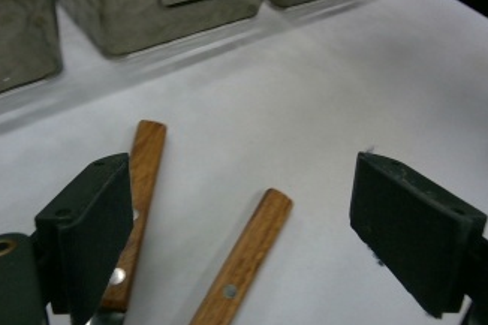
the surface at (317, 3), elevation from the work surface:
0.0 cm
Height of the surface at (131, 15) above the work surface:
3.2 cm
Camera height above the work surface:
15.0 cm
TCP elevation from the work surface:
6.0 cm
